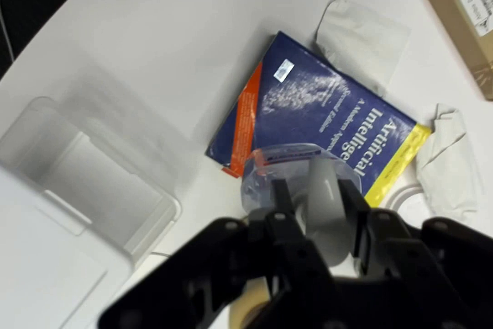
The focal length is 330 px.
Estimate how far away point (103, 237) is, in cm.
36.8
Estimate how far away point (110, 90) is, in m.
0.463
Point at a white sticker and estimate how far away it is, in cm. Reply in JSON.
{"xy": [286, 66], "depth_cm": 42.4}
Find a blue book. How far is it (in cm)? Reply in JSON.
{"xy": [303, 104], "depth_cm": 43.4}
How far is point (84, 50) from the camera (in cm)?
45.1
